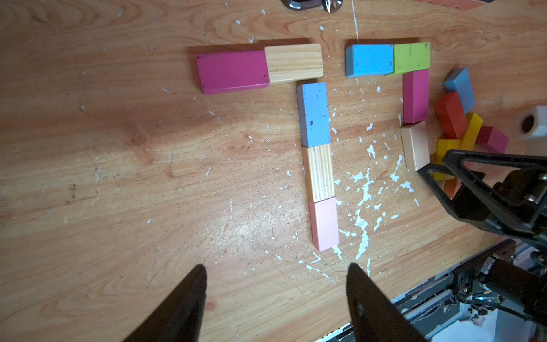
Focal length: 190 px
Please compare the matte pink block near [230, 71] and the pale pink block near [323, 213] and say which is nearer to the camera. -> The matte pink block is nearer the lens.
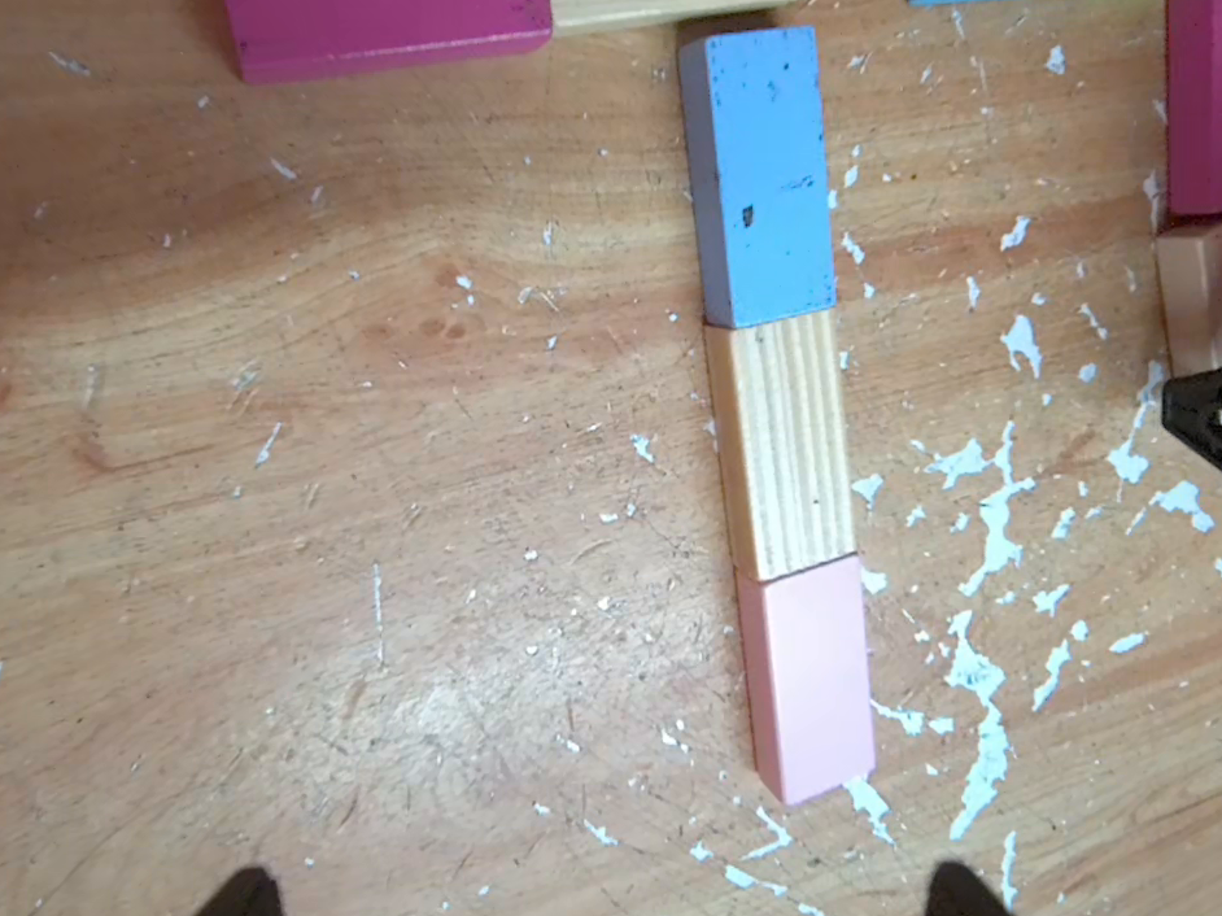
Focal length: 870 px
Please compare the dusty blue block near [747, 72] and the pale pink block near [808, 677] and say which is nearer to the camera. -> The dusty blue block is nearer the lens.
